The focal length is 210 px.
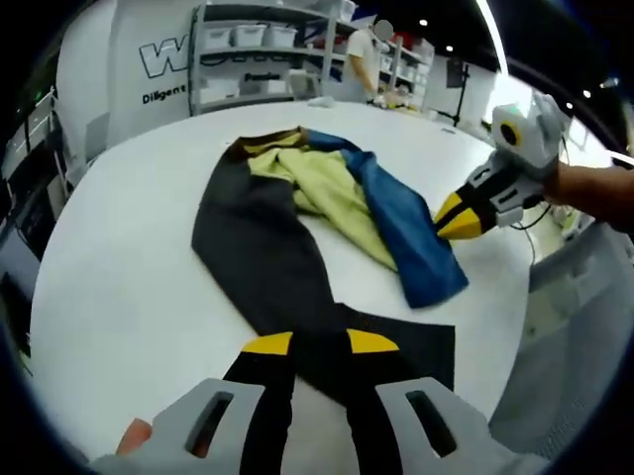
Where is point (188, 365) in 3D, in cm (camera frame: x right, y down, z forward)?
(-9.2, 8.9, 10.4)

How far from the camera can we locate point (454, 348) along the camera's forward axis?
0.420ft

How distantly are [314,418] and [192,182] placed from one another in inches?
12.98

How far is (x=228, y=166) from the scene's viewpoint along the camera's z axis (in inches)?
11.59

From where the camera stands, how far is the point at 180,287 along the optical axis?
149 millimetres

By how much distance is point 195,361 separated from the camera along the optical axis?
0.108 metres

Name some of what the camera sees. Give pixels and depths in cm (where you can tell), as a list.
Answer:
- round white table (129, 278)
- standing person (362, 59): 113.0 cm

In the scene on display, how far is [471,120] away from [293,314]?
3770 millimetres

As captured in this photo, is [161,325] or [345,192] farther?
[345,192]

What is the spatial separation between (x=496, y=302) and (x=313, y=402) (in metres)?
0.208

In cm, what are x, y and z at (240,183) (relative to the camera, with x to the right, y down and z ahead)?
(-11.0, -7.3, 26.5)

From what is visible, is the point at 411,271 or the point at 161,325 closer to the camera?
the point at 161,325

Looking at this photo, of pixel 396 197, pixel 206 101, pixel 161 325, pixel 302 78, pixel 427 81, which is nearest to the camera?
pixel 161 325

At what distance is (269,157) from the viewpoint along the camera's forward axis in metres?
0.282

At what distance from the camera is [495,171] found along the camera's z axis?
0.544 feet

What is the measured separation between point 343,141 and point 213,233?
31.3 cm

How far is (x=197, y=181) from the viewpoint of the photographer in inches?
10.86

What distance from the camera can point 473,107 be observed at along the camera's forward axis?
3222mm
